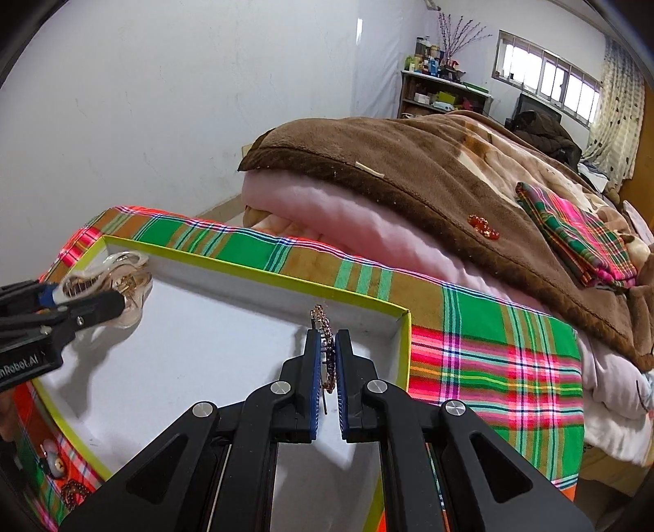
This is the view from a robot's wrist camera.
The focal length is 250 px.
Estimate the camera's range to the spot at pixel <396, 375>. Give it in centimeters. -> roughly 11.8 cm
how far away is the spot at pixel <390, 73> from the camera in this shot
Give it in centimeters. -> roughly 136.4 cm
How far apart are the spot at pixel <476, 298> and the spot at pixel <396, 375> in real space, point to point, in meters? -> roughly 0.112 m
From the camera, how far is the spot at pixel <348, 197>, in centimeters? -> roughly 28.8 cm
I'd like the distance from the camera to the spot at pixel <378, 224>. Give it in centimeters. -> roughly 27.8 cm
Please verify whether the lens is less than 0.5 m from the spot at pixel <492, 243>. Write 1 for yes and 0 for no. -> 1
